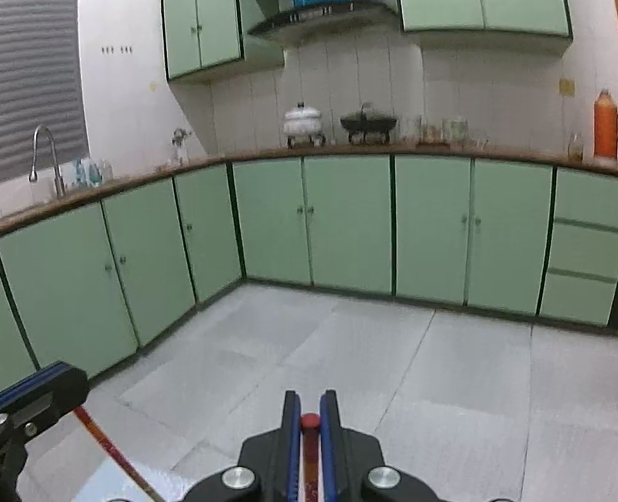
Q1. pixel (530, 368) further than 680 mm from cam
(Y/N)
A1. Y.

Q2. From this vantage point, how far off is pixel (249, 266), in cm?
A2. 232.7 cm.

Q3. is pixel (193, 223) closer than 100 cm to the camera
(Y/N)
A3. N.

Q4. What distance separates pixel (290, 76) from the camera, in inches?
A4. 92.7 in.

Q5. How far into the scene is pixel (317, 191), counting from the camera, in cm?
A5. 194.7 cm.

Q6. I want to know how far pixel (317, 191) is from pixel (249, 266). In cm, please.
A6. 68.1 cm.

